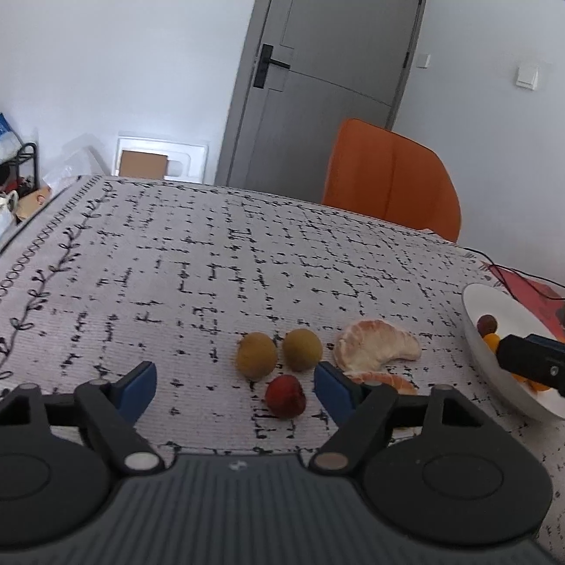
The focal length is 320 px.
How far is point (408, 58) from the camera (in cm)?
120.6
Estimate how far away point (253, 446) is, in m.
0.153
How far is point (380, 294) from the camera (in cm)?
29.5
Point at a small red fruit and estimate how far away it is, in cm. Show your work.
Pixel: (285, 397)
Endpoints: (267, 406), (302, 389)
Span in pixels = √((302 - 267)² + (406 - 389)²) = 39 px
Real span ≈ 2.1 cm
Distance from the camera = focal length · real span / span in pixels = 320 · 2.1 / 39 = 17.2 cm
